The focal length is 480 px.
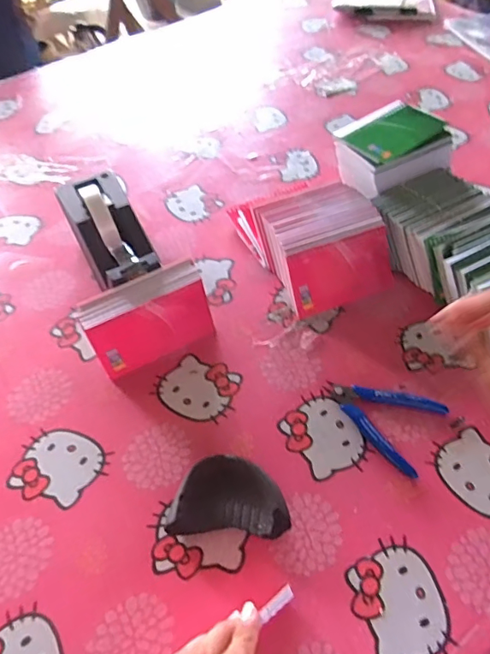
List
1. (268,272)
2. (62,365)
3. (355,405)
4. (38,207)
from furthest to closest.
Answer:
(38,207), (268,272), (62,365), (355,405)

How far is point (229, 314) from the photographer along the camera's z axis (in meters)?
0.590

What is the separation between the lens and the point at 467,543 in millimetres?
423

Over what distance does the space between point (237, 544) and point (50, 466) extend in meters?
0.201

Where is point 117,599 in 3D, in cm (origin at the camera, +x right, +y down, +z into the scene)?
(-10.5, 22.6, 41.6)

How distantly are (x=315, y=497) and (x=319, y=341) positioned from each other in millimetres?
176

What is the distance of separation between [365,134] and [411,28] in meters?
0.638

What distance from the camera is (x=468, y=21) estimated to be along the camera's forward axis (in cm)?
102.8

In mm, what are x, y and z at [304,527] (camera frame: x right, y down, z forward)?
(54, 179, 439)

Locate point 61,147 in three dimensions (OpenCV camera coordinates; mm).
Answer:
(-312, -308, 827)

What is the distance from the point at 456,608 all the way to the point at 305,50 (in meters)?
1.027

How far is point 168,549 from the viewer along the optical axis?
43.6 centimetres

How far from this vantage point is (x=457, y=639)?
1.259 ft

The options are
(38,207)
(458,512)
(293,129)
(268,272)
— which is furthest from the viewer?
(293,129)

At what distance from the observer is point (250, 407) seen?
1.680 ft

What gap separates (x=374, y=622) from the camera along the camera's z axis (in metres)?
0.394

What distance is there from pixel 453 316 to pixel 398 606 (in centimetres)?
24.0

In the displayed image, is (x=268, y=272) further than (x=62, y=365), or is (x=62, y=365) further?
(x=268, y=272)

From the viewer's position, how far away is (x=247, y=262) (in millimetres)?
636

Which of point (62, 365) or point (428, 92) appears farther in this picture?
point (428, 92)

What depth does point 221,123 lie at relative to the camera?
2.761 feet

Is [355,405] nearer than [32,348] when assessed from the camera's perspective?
Yes

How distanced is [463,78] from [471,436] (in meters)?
0.757
